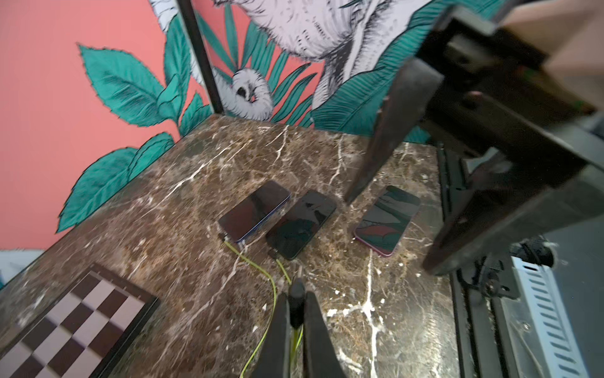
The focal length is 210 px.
Tell me if the black phone seen at (296,227) would slide into a 30 mm opening without touching the sides. True or false? -> false
How far from the camera would you say the black phone seen at (296,227) is? Tell me briefly. -> Looks like 403 mm.
